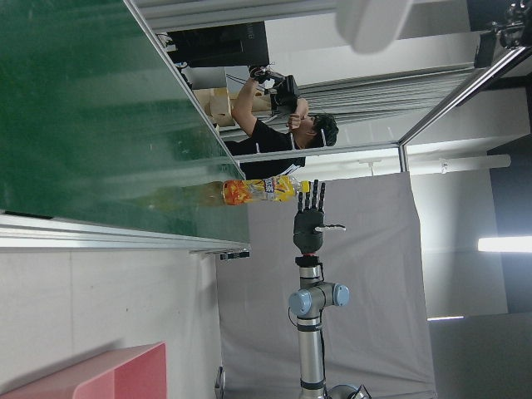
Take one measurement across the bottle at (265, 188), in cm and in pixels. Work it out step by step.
True size ≈ 5.9 cm
Edges: (265, 179), (267, 200)
Size in the image = sqrt((267 - 265)^2 + (200 - 179)^2) = 21 px
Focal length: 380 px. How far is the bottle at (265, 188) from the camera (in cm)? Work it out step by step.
Depth = focal length * true size / size in the image = 380 * 5.9 / 21 = 106.8 cm
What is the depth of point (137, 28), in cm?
46.6
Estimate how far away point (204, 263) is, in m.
1.55
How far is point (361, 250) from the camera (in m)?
1.75
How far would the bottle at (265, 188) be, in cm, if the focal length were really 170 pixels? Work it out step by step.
Depth = focal length * true size / size in the image = 170 * 5.9 / 21 = 47.8 cm
